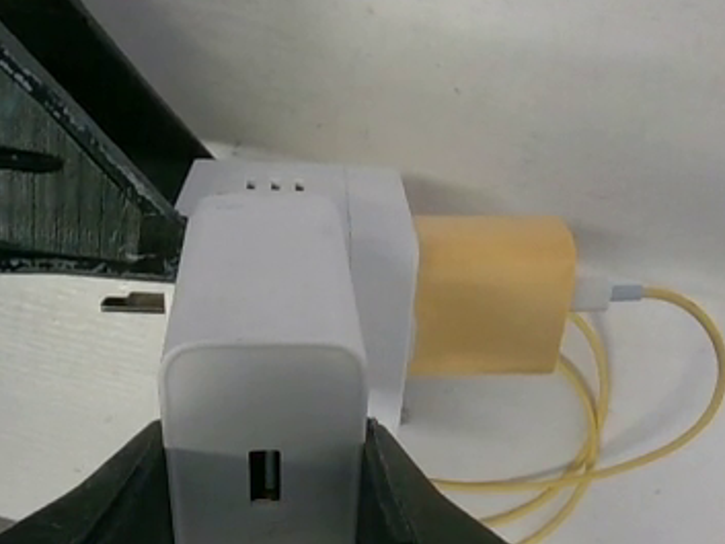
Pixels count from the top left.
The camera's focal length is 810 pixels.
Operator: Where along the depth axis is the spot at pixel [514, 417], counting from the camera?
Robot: 31.7 cm
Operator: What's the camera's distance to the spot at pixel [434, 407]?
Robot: 31.5 cm
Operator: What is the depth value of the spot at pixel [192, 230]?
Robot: 15.1 cm
